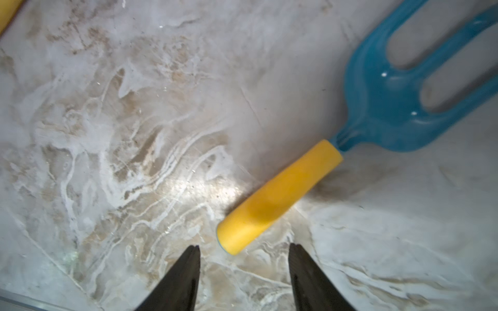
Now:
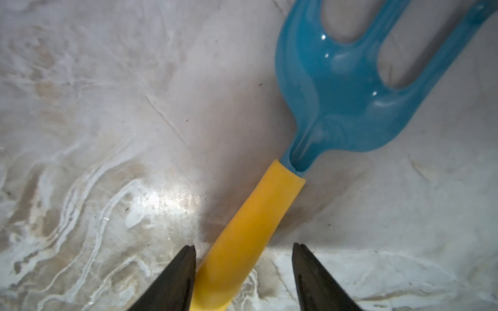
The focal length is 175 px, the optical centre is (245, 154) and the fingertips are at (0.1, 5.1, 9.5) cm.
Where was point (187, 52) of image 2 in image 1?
[275, 62]
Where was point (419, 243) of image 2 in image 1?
[438, 238]
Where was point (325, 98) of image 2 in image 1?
[374, 106]
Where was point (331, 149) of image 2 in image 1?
[370, 142]
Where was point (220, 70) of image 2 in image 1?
[296, 77]
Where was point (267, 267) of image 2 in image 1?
[303, 232]
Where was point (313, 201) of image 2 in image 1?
[350, 184]
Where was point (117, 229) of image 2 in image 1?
[199, 180]
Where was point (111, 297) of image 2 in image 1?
[182, 231]
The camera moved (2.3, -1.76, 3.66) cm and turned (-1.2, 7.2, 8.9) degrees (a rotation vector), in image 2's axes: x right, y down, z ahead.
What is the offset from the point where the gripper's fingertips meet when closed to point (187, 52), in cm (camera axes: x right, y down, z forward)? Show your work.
Match in image 1: (275, 62)
Lens distortion: small
With the camera's turn undone = (275, 62) rotated by (1.2, -7.2, -8.9) degrees = (238, 56)
Shift in x = 238 − 187 = 51 px
Pixels from centre = 238 − 245 = -7 px
Depth = (focal length × move right − pixels from centre × move ahead) / shift = (175 × 2.3 − (-7) × 3.66) / 51 = (402.5 − (-25.62)) / 51 = 428.12 / 51 = 8.4 cm
Right of the camera ≈ -2.8 cm
Down from the camera ≈ -4.6 cm
From the fingertips = (right, down, depth) − fingertips = (-2.8, -4.6, 8.4) − (0.1, 5.1, 9.5) = (-2.9, -9.7, -1.1) cm
If I closed now, would that point be between the fingertips? no
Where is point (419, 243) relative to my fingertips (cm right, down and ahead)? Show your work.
Match in image 1: (438, 238)
Lens distortion: small
With the camera's turn undone = (438, 238) rotated by (1.2, -7.2, -8.9) degrees = (402, 199)
Shift in y = 199 − 243 = -44 px
Pixels from centre = 199 − 154 = 45 px
Depth = (focal length × move down − pixels from centre × move ahead) / shift = (175 × (-1.76) − 45 × 3.66) / (-44) = (-308 − 164.7) / (-44) = -472.7 / (-44) = 10.7 cm
Right of the camera ≈ 10.7 cm
Down from the camera ≈ 5.1 cm
From the fingertips = (right, down, depth) − fingertips = (10.7, 5.1, 10.7) − (0.1, 5.1, 9.5) = (10.6, 0.0, 1.2) cm
If I closed now, would that point be between the fingertips? no
